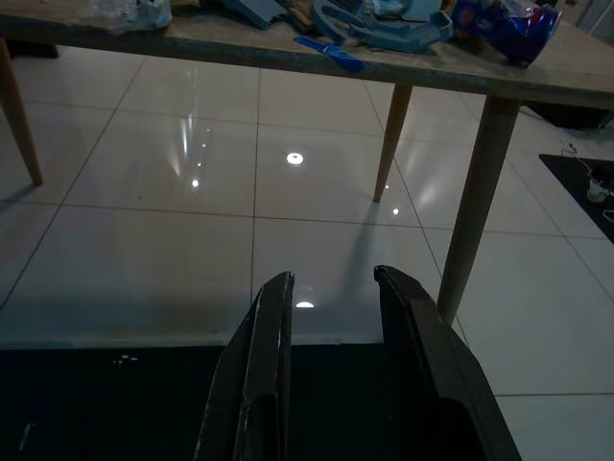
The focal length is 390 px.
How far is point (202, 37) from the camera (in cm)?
34.9
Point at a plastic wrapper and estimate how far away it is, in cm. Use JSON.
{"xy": [519, 28], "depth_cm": 39.8}
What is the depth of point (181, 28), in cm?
35.7
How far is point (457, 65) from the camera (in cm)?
39.4
